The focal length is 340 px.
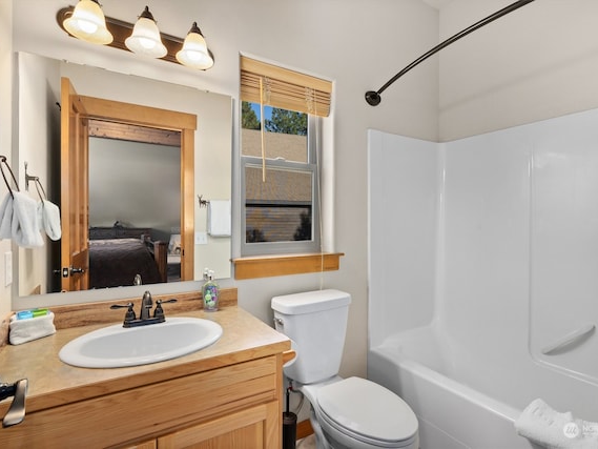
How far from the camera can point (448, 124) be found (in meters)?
2.50

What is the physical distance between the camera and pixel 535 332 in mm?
1929

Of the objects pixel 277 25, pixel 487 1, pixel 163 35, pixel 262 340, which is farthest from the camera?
pixel 487 1

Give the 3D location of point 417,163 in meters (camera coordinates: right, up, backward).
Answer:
(0.83, 0.43, -2.35)

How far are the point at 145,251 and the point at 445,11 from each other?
8.74 ft

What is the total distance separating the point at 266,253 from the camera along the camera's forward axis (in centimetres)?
194

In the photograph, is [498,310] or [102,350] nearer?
[102,350]

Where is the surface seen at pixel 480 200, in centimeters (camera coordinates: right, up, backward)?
(121, 16, -222)

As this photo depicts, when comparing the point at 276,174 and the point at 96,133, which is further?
the point at 276,174

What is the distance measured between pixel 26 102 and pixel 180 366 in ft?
3.73

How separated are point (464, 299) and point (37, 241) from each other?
2.36 meters

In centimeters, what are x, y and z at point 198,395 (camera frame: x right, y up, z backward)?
(-31, -53, -106)

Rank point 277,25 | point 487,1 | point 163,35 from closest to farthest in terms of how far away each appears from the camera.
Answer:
1. point 163,35
2. point 277,25
3. point 487,1

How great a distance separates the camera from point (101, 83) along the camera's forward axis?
4.65ft

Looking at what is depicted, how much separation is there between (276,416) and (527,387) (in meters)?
1.55

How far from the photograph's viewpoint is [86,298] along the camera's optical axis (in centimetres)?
139

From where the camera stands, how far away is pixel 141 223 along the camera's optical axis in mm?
1517

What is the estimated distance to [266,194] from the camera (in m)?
1.96

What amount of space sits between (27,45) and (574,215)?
261 cm

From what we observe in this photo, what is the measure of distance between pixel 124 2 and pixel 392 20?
1.66m

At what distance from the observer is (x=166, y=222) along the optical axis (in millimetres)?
1566

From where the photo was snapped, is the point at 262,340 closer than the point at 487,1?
Yes

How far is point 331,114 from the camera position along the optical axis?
2.03 m
